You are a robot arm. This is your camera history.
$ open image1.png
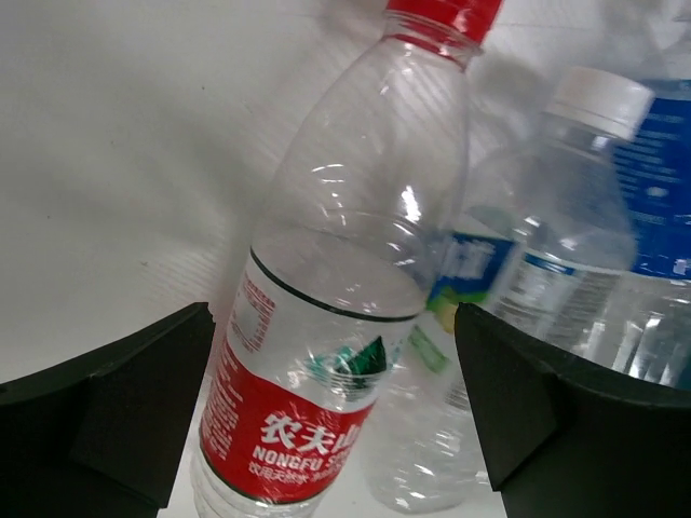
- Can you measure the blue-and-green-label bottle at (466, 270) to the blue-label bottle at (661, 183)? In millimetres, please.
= 78
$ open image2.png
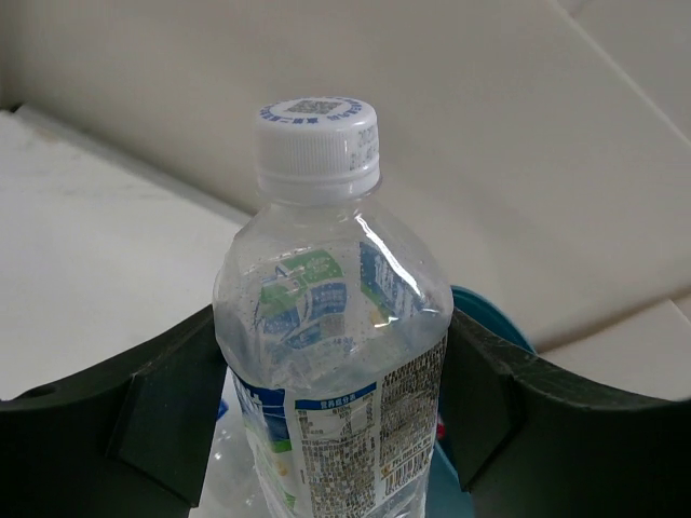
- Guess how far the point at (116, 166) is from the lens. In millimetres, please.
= 618
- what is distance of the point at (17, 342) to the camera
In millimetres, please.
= 428
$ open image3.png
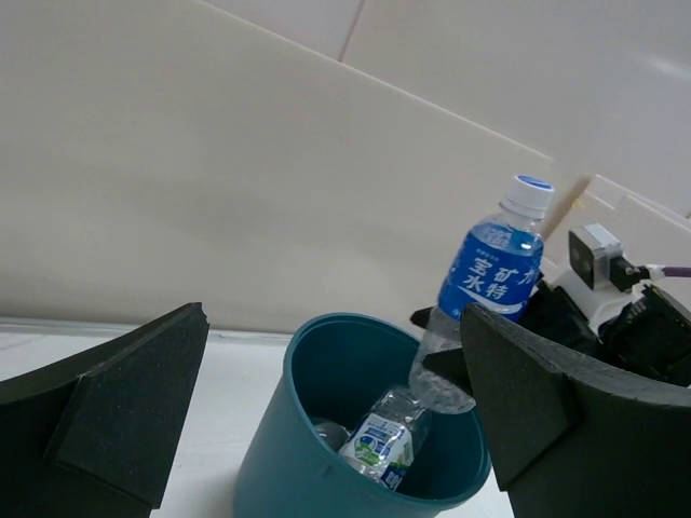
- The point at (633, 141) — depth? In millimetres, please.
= 960
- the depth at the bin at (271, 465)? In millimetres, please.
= 421
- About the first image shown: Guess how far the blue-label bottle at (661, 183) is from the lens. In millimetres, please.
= 152
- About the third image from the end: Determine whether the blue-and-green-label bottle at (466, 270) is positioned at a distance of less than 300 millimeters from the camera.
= Yes
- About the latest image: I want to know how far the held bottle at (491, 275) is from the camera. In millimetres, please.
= 301
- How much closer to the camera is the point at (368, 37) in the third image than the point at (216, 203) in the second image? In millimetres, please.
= 98
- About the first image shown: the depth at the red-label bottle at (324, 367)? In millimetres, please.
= 139
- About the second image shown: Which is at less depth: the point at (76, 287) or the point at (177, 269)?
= point at (76, 287)
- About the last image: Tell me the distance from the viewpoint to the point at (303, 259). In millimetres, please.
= 805
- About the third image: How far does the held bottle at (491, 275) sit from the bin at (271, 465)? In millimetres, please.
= 290
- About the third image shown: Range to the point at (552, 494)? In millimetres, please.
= 85
